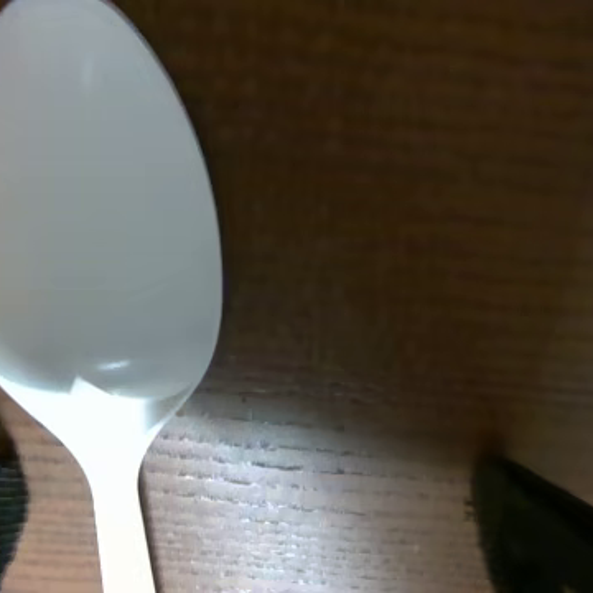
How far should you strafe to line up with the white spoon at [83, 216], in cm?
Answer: left 2.1 centimeters
